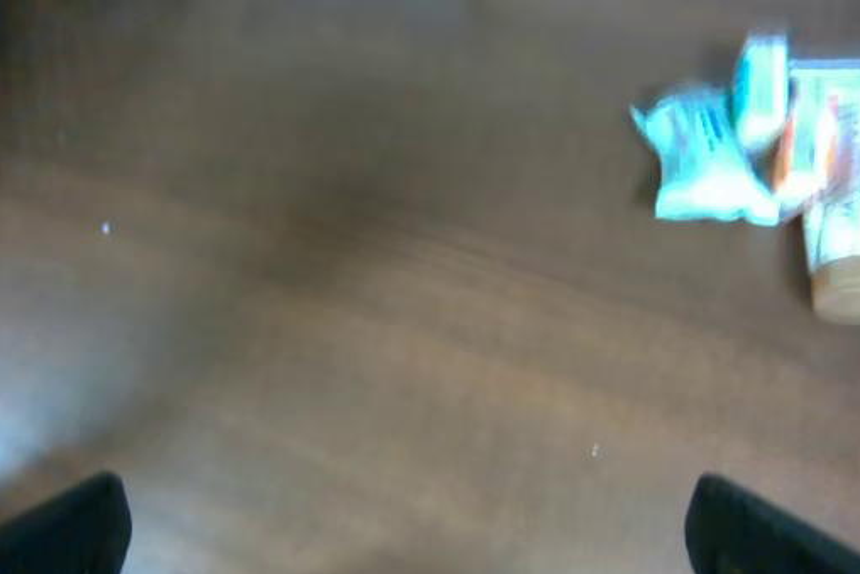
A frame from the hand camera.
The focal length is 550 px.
Straight-line range from the fingertips to the packet at column 711, row 187: 37.4cm.
